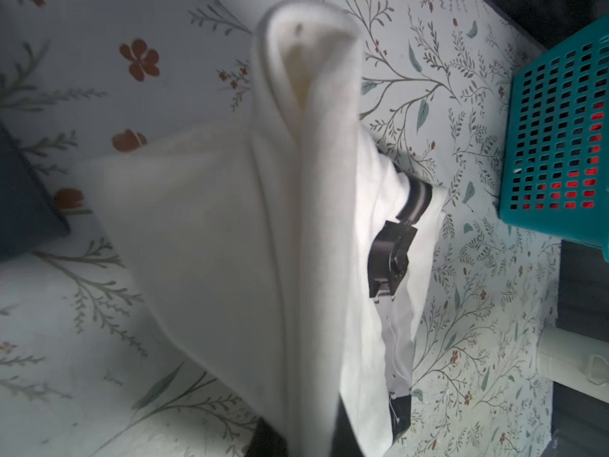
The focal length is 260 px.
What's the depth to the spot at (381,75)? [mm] Roughly 211 mm from the viewpoint.
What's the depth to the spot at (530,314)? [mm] Roughly 446 mm from the viewpoint.
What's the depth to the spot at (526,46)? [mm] Roughly 369 mm from the viewpoint.
